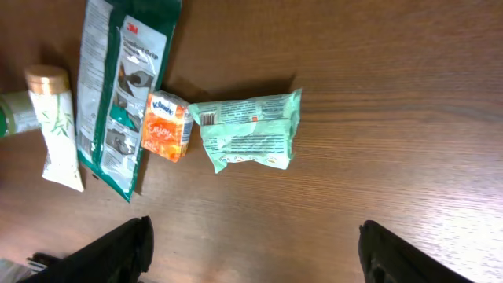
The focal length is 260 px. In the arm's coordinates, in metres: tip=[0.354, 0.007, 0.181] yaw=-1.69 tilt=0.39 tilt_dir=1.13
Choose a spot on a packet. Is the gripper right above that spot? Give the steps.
Packet: pixel (248, 126)
Spot straight below the gripper: (317, 124)
Offset right in the picture ≈ -0.060 m
Offset up in the picture ≈ 0.000 m
Picture right, in the arm's axes = (cos(yaw), sin(yaw)) = (cos(-1.69), sin(-1.69)) = (-0.119, -0.993)
Picture up, in the arm's axes = (-sin(yaw), cos(yaw)) = (0.993, -0.119)
Move = offset right * picture right + offset up * picture up = -0.060 * (-0.119, -0.993) + 0.000 * (0.993, -0.119) = (0.007, 0.060) m
New position = tip + move = (0.354, 0.007) + (0.007, 0.060) = (0.361, 0.067) m
Length of the move = sqrt(0.007^2 + 0.060^2) = 0.060 m
Lined up (within 0.02 m)? 0.060 >= 0.02, so no
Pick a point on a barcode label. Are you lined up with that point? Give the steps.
Barcode label: pixel (207, 117)
Spot straight below the gripper: (317, 124)
Offset right in the picture ≈ -0.109 m
Offset up in the picture ≈ 0.004 m
Picture right, in the arm's axes = (cos(yaw), sin(yaw)) = (cos(-1.69), sin(-1.69)) = (-0.119, -0.993)
Picture up, in the arm's axes = (-sin(yaw), cos(yaw)) = (0.993, -0.119)
Move = offset right * picture right + offset up * picture up = -0.109 * (-0.119, -0.993) + 0.004 * (0.993, -0.119) = (0.017, 0.108) m
New position = tip + move = (0.354, 0.007) + (0.017, 0.108) = (0.371, 0.115) m
Length of the move = sqrt(0.017^2 + 0.108^2) = 0.109 m
Lined up (within 0.02 m)? 0.109 >= 0.02, so no
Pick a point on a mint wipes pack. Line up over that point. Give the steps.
Mint wipes pack: pixel (128, 24)
Spot straight below the gripper: (317, 124)
Offset right in the picture ≈ -0.222 m
Offset up in the picture ≈ 0.100 m
Picture right, in the arm's axes = (cos(yaw), sin(yaw)) = (cos(-1.69), sin(-1.69)) = (-0.119, -0.993)
Picture up, in the arm's axes = (-sin(yaw), cos(yaw)) = (0.993, -0.119)
Move = offset right * picture right + offset up * picture up = -0.222 * (-0.119, -0.993) + 0.100 * (0.993, -0.119) = (0.126, 0.209) m
New position = tip + move = (0.354, 0.007) + (0.126, 0.209) = (0.480, 0.216) m
Length of the move = sqrt(0.126^2 + 0.209^2) = 0.244 m
Lined up before the move (within 0.02 m)? 0.244 >= 0.02, so no
